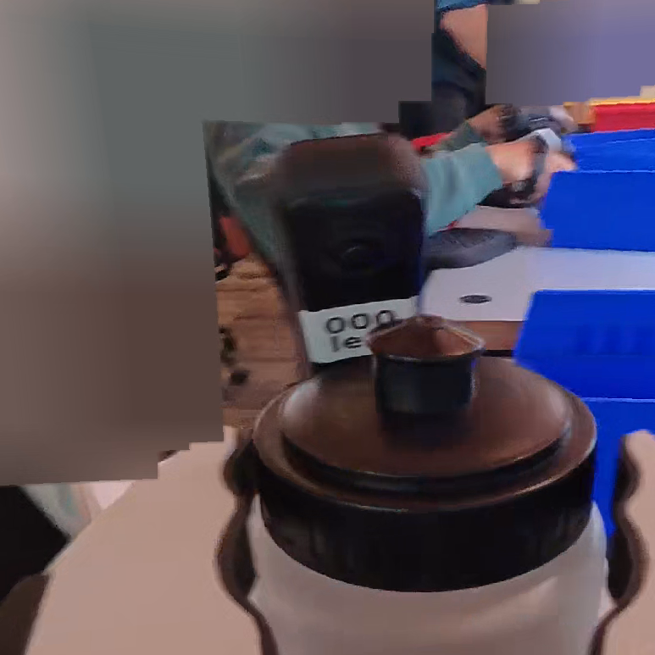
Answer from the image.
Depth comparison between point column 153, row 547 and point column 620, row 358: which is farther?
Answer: Point column 620, row 358
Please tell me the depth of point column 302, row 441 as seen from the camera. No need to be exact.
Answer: 12 cm
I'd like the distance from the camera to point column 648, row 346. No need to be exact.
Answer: 53 cm
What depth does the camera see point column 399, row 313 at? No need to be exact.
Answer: 24 cm
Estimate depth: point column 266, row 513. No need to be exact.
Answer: 12 cm
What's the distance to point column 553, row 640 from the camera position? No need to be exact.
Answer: 11 cm
